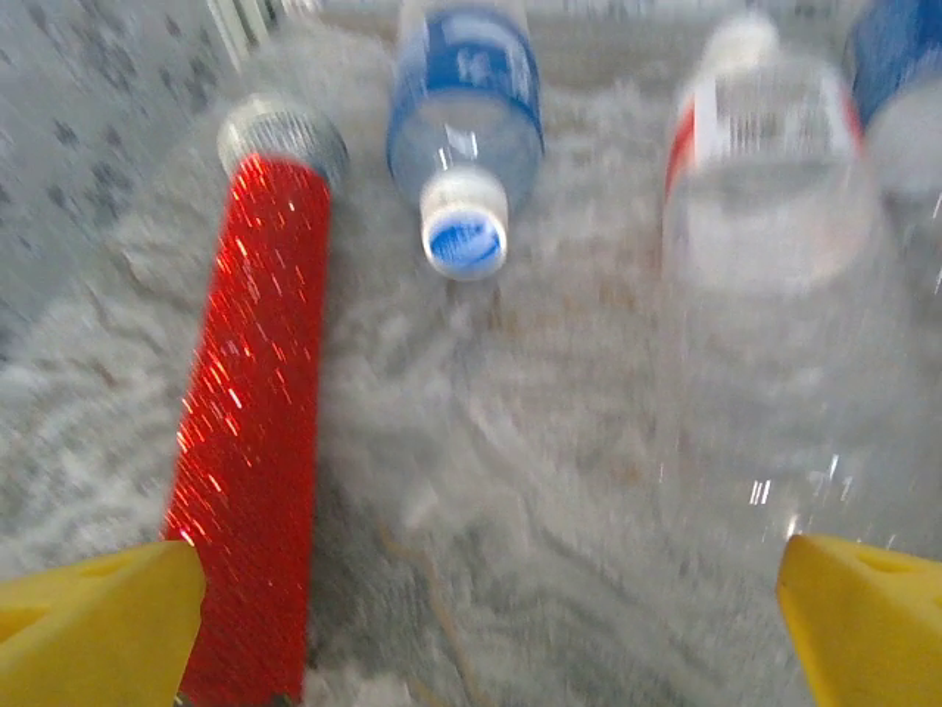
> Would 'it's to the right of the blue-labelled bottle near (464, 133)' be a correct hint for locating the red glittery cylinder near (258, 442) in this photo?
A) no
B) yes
A) no
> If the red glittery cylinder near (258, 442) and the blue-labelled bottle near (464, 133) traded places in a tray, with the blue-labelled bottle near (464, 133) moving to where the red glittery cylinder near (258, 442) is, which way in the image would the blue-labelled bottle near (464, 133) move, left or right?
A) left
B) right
A) left
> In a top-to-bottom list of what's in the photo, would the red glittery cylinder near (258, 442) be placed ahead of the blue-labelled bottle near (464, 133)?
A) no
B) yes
A) no
